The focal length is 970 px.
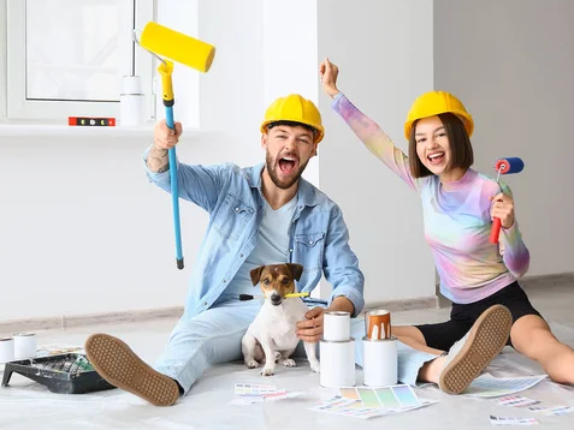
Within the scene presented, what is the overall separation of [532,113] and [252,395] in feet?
12.7

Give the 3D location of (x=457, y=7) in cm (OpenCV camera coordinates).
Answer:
(100, -121, 568)

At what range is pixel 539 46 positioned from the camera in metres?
6.09

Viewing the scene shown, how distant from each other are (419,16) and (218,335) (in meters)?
2.51

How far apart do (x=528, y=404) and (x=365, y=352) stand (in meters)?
0.50

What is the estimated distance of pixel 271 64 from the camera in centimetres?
496

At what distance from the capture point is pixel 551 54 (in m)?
6.15

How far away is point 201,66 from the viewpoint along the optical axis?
2824mm

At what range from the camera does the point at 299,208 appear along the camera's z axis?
328 cm

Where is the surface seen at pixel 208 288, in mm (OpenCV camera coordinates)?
(-261, 247, 3260)

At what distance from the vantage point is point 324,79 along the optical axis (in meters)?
3.39

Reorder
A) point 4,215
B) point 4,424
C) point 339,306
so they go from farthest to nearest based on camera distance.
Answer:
point 4,215 > point 339,306 > point 4,424

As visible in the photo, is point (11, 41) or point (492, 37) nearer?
point (11, 41)

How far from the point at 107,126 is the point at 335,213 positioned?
1.63 m

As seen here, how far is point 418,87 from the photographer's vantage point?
496 centimetres

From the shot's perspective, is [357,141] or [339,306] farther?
[357,141]

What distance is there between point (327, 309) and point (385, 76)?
2.12m

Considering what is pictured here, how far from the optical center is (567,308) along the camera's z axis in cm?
499

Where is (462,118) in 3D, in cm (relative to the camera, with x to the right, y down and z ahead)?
(58, -32, 322)

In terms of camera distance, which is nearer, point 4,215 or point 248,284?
point 248,284

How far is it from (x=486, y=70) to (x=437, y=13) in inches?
19.9

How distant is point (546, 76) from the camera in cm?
614

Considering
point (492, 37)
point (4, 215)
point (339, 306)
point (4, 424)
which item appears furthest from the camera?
point (492, 37)
